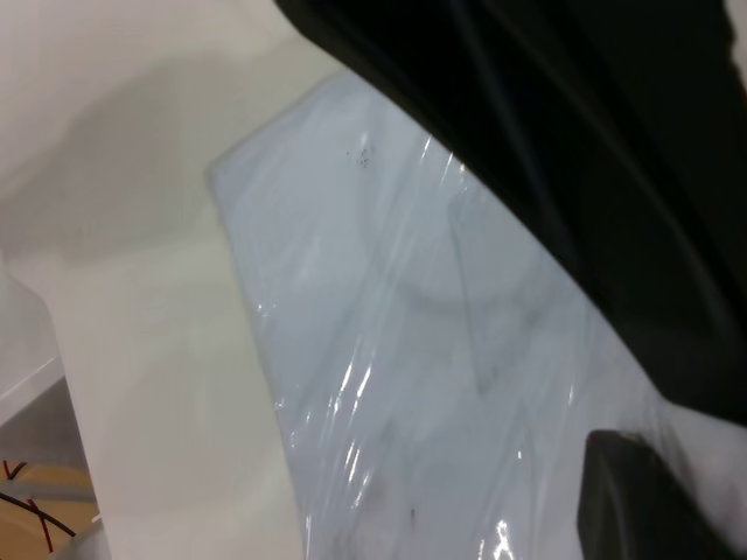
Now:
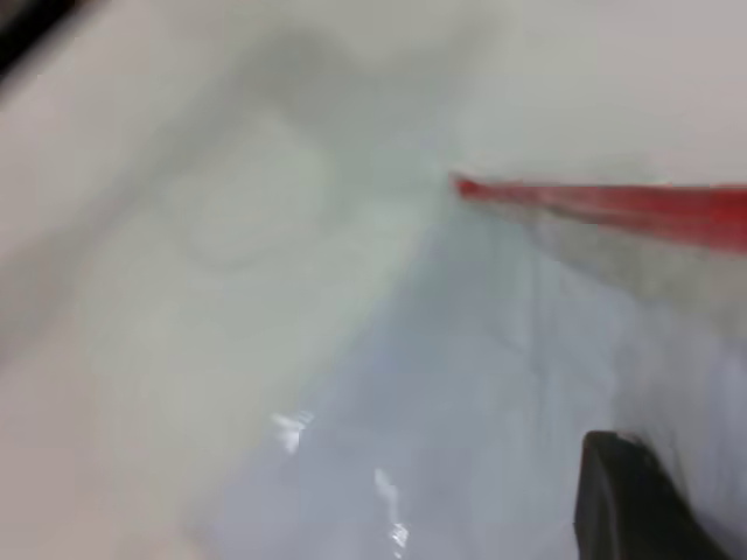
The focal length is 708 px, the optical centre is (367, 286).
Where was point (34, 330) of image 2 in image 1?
[132, 93]
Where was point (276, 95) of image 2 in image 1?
out of view
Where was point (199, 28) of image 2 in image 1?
out of view
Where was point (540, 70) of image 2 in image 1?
out of view
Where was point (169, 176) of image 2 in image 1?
out of view
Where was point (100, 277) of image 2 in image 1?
[218, 33]
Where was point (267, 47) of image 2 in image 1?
out of view
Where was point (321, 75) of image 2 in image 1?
out of view
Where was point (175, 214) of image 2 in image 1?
out of view
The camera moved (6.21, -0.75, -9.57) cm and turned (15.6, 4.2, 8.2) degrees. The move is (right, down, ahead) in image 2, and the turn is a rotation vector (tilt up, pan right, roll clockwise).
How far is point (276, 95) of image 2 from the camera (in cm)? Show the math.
Match in image 1: out of view, so can't triangulate
Depth by eye ~ 46.1 cm
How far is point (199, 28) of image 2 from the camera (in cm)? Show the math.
Match in image 1: out of view, so can't triangulate
Depth by eye ~ 54.4 cm
